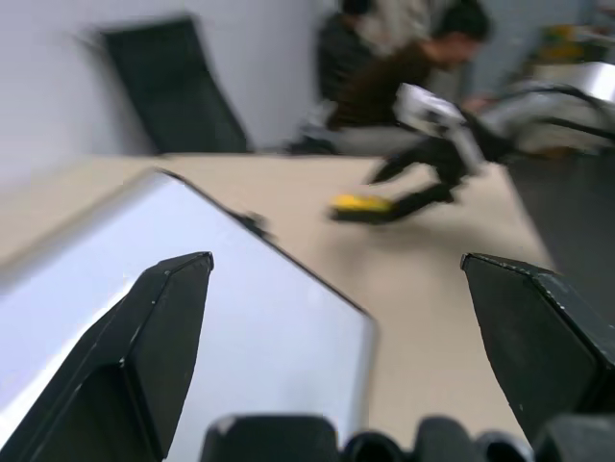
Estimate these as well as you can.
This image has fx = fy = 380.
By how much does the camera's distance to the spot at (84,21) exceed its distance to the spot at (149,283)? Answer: 30.1 in
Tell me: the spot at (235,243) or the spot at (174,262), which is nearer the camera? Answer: The spot at (174,262)
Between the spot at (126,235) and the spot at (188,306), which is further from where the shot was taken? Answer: The spot at (126,235)
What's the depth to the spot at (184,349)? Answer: 3.2 in
